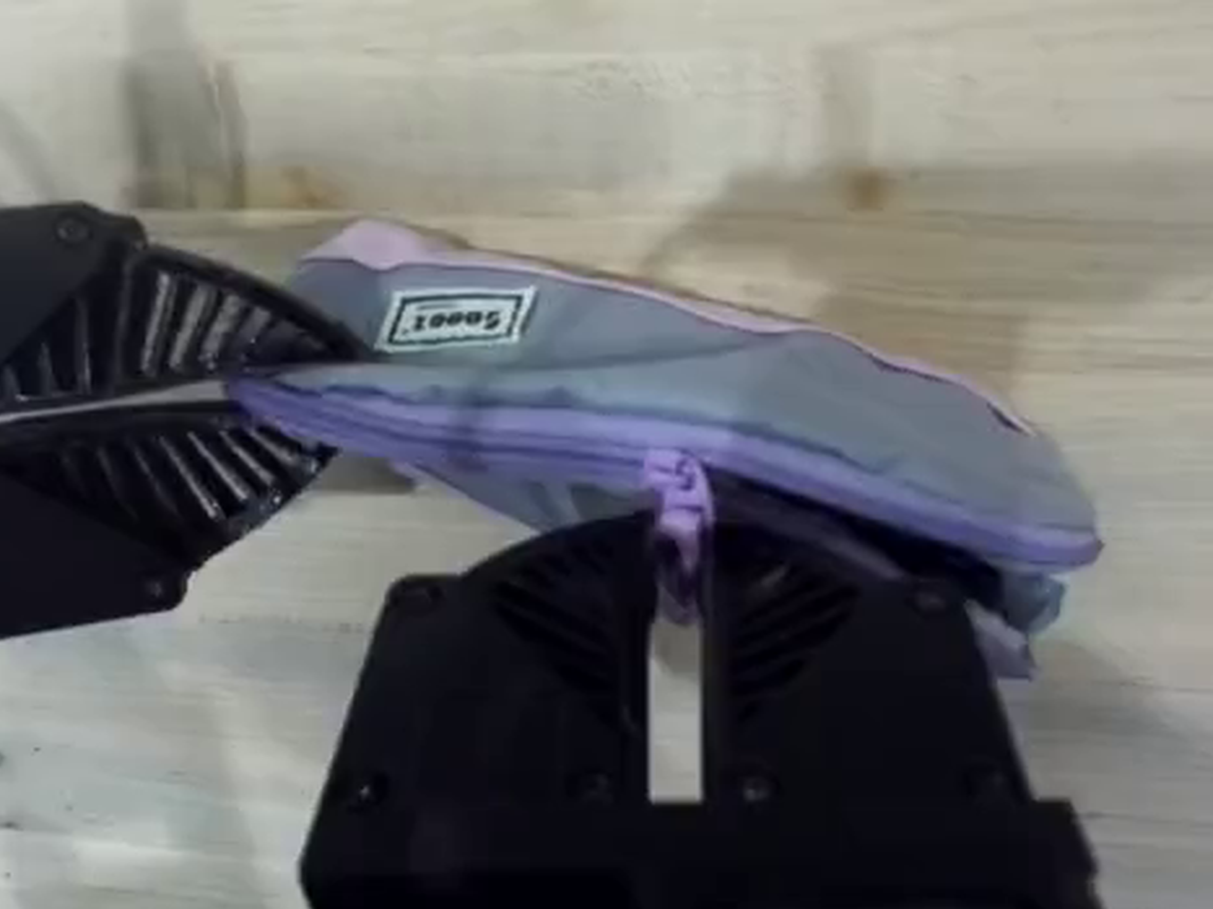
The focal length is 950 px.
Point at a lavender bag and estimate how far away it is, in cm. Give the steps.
Pixel: (731, 390)
Endpoints: (373, 347), (1099, 538)
Apparent span = sqrt((1099 - 373)^2 + (538 - 347)^2) = 751 px
Actual span ≈ 17.4 cm
Depth = focal length * actual span / apparent span = 950 * 17.4 / 751 = 22.0 cm
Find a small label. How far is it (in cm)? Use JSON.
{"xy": [455, 318], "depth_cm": 23.7}
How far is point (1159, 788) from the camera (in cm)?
29.2
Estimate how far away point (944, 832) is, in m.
0.100
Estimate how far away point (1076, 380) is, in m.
0.277
